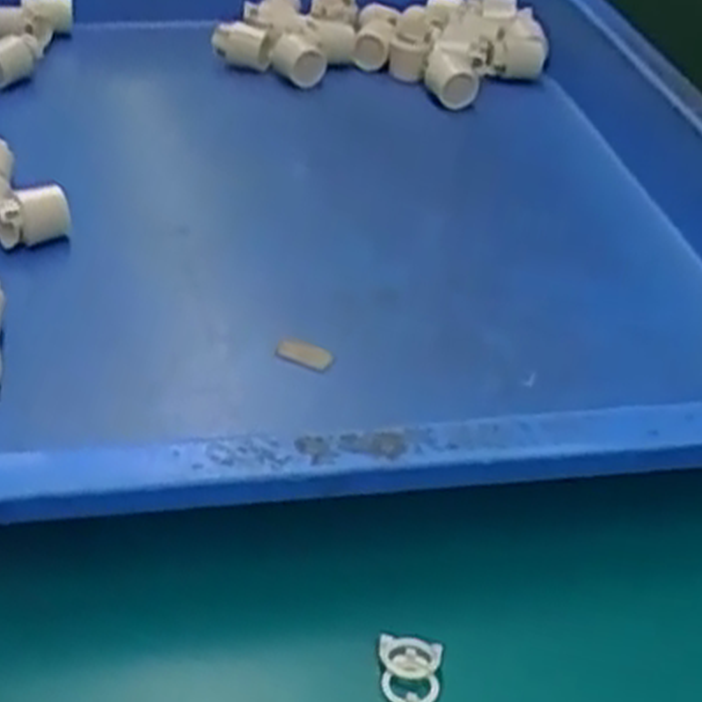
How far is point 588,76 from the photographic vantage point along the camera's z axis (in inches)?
23.51

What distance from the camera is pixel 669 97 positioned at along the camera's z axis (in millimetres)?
518

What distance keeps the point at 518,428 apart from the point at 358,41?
0.330 m

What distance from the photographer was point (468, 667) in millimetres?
329

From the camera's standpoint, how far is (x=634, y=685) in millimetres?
330

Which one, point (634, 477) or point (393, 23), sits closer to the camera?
point (634, 477)

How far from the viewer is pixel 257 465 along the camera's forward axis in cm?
30.6

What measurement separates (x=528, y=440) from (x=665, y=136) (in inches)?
10.01

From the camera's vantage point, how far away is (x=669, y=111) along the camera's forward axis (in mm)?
518

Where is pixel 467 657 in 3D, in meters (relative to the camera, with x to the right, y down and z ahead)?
(0.033, 0.088, 0.331)

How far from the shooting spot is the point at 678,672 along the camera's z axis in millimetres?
331

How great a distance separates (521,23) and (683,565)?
375 mm

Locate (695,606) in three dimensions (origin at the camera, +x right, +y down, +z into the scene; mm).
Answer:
(100, 74, 339)

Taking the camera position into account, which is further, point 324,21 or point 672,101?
point 324,21

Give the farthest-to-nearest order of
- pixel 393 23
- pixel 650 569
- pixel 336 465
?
pixel 393 23 → pixel 650 569 → pixel 336 465

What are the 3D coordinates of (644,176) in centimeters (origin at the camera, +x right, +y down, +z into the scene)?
(13.7, -8.1, 55.6)

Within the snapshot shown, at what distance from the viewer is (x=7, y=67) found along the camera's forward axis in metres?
0.563

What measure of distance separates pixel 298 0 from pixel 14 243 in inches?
10.84

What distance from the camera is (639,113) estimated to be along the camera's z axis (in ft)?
1.813

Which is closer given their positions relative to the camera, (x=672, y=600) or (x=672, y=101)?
(x=672, y=600)

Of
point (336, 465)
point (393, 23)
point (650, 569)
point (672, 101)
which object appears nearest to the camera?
point (336, 465)

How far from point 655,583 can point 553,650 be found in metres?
0.037

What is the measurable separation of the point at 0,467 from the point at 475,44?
1.254 ft
